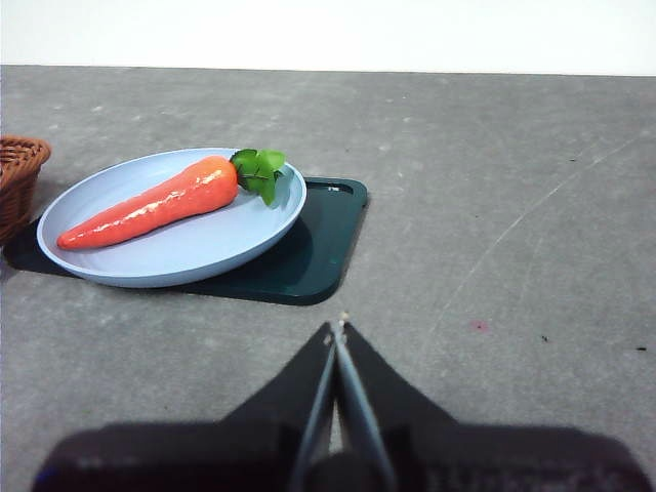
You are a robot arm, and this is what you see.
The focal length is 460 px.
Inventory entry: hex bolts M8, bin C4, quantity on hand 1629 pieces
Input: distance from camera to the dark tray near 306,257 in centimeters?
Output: 34.0 cm
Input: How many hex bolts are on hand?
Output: There are 1629 pieces on hand.
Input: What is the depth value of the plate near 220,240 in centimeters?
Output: 35.8 cm
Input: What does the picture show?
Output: A gripper points over a grey surface where an orange-red carrot with a green top lies on a pale blue plate on a dark tray, with part of a brown basket at the left edge.
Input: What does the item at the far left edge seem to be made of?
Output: Woven wicker
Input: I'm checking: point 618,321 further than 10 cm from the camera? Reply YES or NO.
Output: YES
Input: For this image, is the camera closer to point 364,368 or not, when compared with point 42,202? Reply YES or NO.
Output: YES
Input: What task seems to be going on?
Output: Possibly moving a carrot to or from a plate
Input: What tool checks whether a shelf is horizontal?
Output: A spirit level
